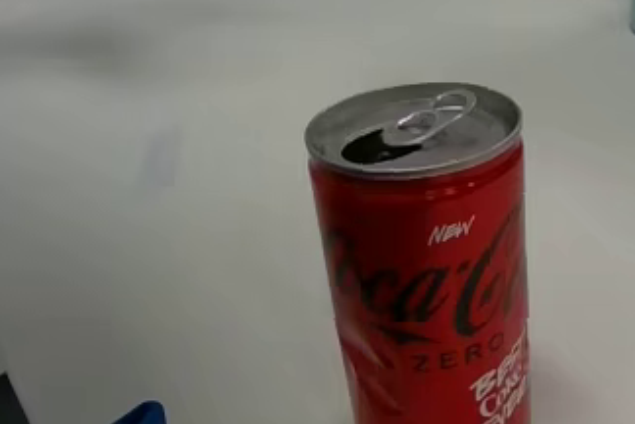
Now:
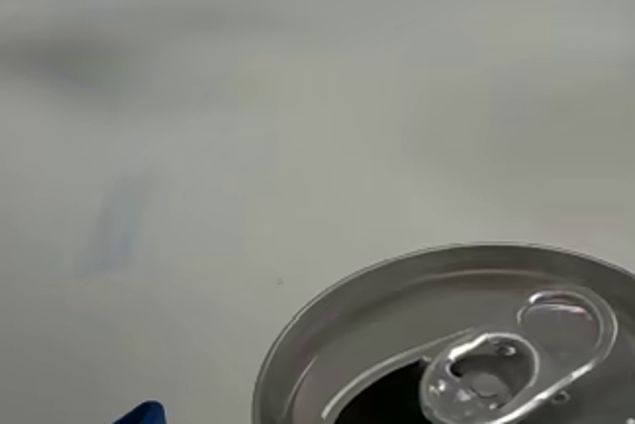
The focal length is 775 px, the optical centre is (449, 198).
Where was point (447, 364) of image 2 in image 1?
[396, 125]
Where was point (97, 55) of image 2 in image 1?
[116, 45]
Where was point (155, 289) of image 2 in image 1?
[195, 201]
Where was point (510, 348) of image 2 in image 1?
[426, 117]
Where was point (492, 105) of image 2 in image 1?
[450, 67]
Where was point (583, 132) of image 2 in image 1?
[521, 83]
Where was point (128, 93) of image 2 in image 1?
[148, 72]
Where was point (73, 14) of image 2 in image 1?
[88, 13]
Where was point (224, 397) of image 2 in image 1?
[256, 259]
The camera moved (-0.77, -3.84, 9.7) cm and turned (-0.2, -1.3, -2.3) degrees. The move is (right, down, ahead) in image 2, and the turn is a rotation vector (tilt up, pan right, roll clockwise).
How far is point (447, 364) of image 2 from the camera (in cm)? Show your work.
Same point in image 1: (396, 125)
Lens distortion: small
With the camera's turn undone = (396, 125) rotated by (0.2, 1.3, 2.3) degrees = (417, 121)
Parallax in y = 121 - 364 = -243 px
Pixels from centre = 121 - 198 = -77 px
Depth = (focal length * move down - pixels from centre * move ahead) / parallax = (775 * (-3.84) - (-77) * 9.7) / (-243) = (-2976 - (-746.9)) / (-243) = -2229.1 / (-243) = 9.2 cm
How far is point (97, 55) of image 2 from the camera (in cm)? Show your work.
Same point in image 1: (116, 45)
Lens distortion: small
With the camera's turn undone = (116, 45) rotated by (0.2, 1.3, 2.3) degrees = (143, 31)
Parallax in x = 143 - 97 = 46 px
Pixels from centre = 143 - 449 = -306 px
Depth = (focal length * move right - pixels from centre * move ahead) / parallax = (775 * (-0.77) - (-306) * 9.7) / 46 = (-596.75 - (-2968.2)) / 46 = 2371.45 / 46 = 51.6 cm
